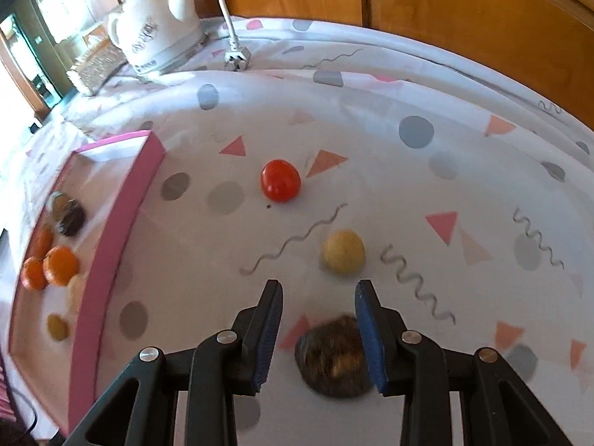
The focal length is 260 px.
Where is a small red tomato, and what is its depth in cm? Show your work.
Location: (280, 179)
Edge pixels: (280, 159), (280, 202)
Apparent span = 202 − 159 = 43 px
True span ≈ 3.1 cm
Depth = focal length × true span / apparent span = 260 × 3.1 / 43 = 18.7 cm
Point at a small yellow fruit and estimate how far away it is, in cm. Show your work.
Location: (344, 257)
Edge pixels: (340, 230), (345, 275)
Apparent span = √((345 − 340)² + (275 − 230)²) = 45 px
True span ≈ 2.8 cm
Depth = focal length × true span / apparent span = 260 × 2.8 / 45 = 16.2 cm
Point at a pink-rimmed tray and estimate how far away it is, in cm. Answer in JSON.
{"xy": [111, 174], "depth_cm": 23.3}
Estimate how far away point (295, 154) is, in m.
0.22
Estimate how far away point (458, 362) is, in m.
0.07
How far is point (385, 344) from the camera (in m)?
0.07
